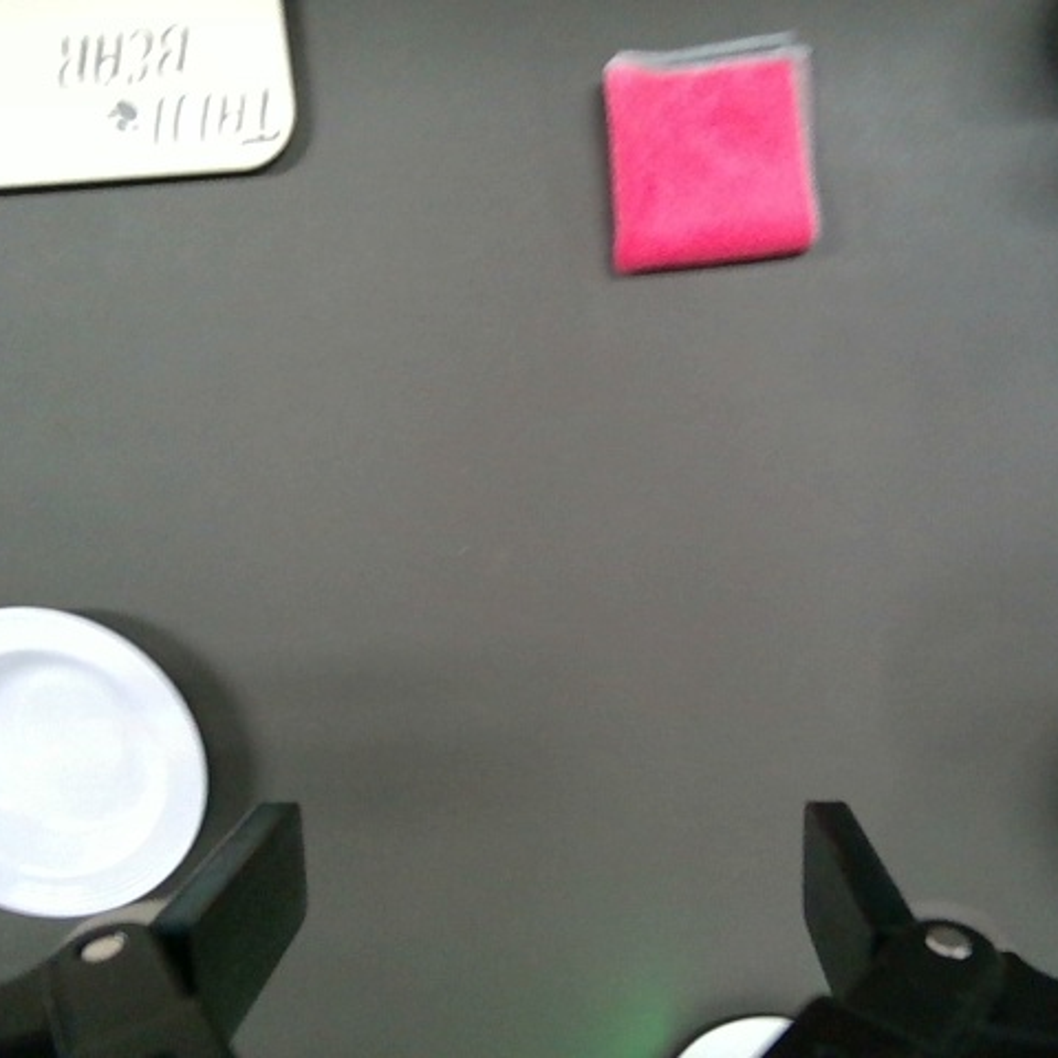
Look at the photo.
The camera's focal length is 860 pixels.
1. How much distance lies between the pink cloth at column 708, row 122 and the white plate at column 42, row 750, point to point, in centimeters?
I get 60.6 centimeters.
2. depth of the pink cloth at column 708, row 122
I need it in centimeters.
Roughly 48.9 centimeters.
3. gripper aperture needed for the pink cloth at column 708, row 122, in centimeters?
I'd put it at 11.5 centimeters.
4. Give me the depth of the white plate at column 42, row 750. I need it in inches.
Maybe 23.3 inches.
